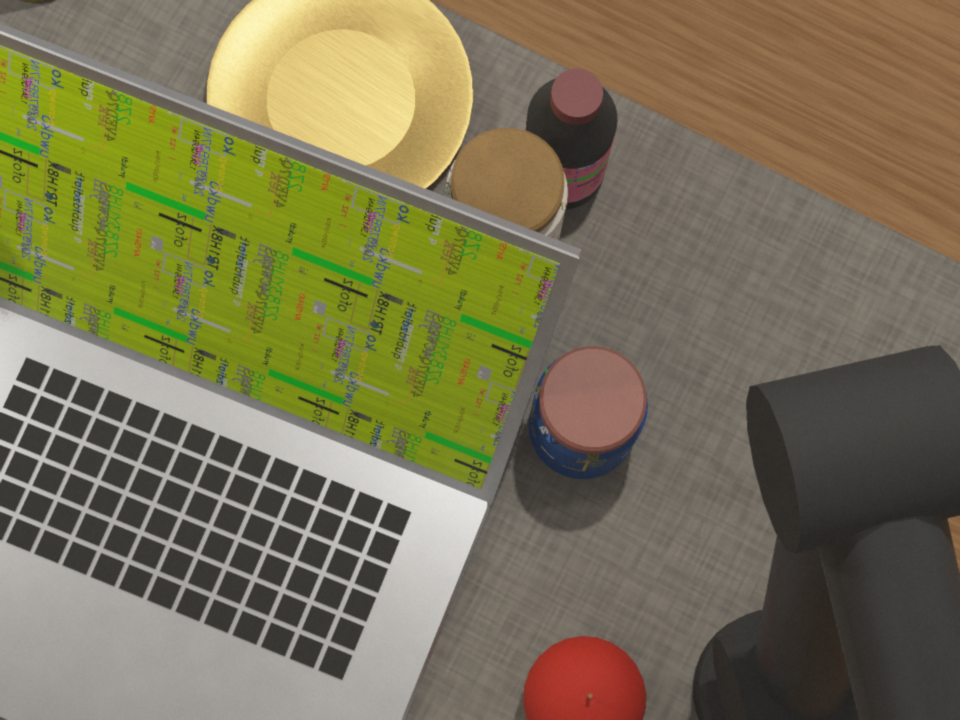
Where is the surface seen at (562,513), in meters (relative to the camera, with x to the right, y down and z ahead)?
(0.052, 0.097, 1.123)

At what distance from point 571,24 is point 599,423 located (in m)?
1.004

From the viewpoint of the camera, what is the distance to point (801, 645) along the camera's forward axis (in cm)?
89.3

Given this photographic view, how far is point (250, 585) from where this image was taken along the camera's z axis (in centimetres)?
109.8

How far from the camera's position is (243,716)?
1.081 meters

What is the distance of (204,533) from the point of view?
1.105m

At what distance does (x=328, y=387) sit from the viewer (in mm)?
1087

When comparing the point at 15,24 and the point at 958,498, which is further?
the point at 15,24

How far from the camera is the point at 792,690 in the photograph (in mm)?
944

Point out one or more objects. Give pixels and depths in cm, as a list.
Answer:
- plate (350, 80): 118.0 cm
- bottle (576, 129): 105.3 cm

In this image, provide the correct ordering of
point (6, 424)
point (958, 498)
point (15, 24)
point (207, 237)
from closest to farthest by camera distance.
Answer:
point (958, 498)
point (207, 237)
point (6, 424)
point (15, 24)

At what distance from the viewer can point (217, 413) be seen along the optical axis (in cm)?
112.1

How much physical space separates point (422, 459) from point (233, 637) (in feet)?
0.520

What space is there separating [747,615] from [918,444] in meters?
0.367

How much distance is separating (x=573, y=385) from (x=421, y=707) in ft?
0.737

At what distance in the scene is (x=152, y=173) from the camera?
3.329 ft

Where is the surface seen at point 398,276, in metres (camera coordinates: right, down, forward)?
(-0.046, -0.047, 1.008)

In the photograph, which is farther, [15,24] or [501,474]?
[15,24]
